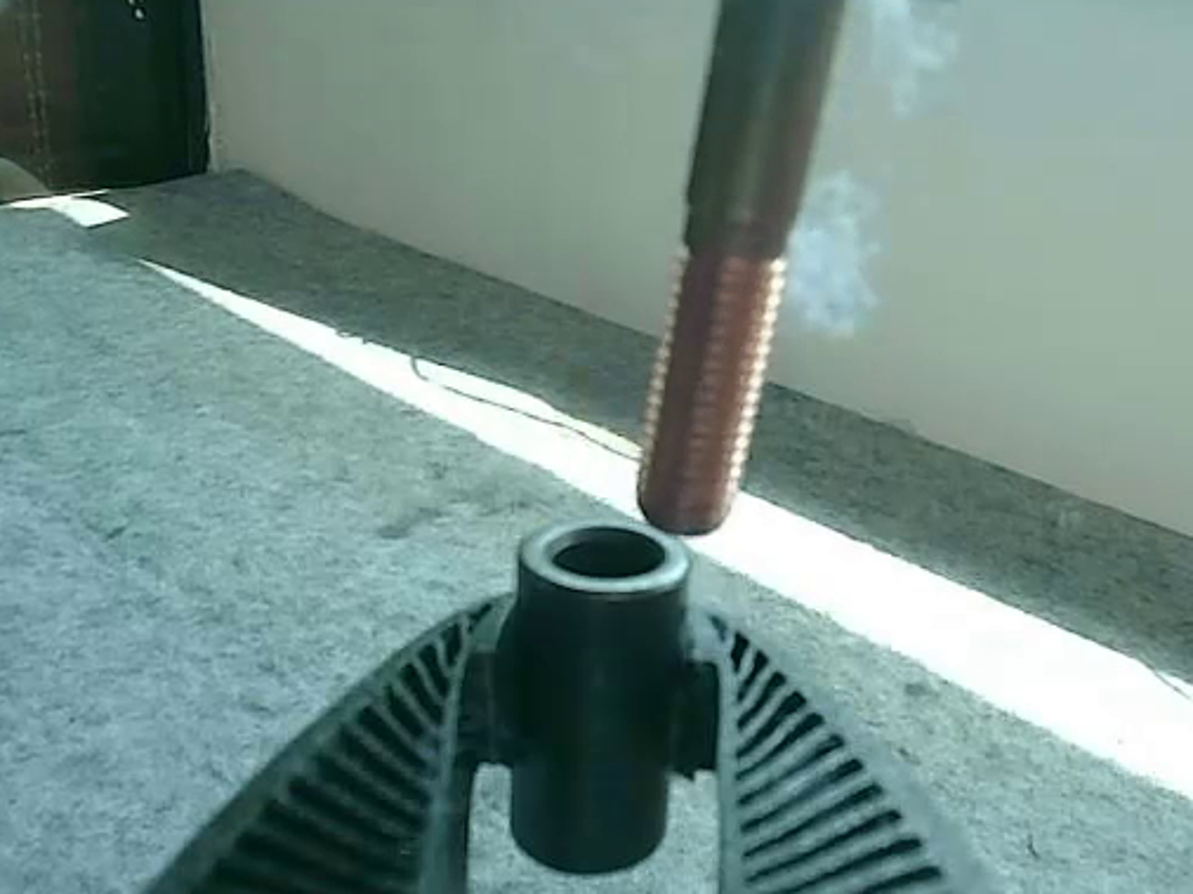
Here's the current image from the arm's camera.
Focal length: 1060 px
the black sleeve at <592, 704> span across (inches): 0.8
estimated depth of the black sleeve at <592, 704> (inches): 4.5
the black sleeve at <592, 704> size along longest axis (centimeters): 3.9
